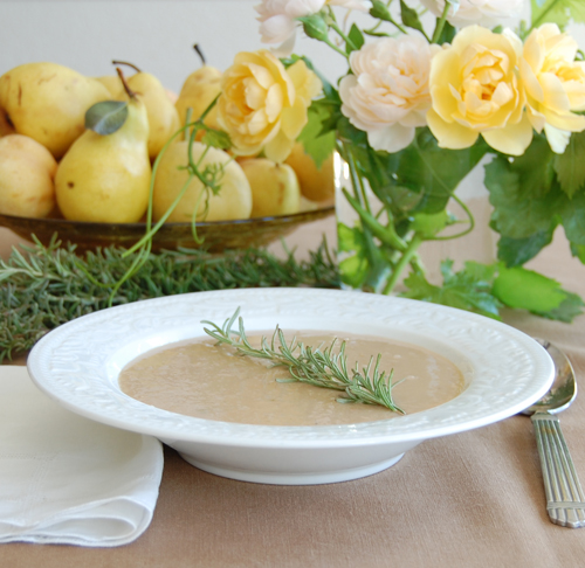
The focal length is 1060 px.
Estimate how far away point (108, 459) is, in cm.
45.3
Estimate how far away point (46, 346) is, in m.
0.48
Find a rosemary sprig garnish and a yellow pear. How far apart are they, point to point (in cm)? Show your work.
Rosemary sprig garnish: at (314, 365), depth ≈ 47.6 cm
Yellow pear: at (108, 172), depth ≈ 67.6 cm
Difference across the image ≈ 16.6 cm
Depth difference = 67.6 − 47.6 = 20.0 cm
Straight-line distance = √(difference across the image² + depth difference²) = √(16.6² + 20.0²) = 26.0 cm
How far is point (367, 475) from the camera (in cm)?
45.5
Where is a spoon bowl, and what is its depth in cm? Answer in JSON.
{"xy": [558, 385], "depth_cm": 54.3}
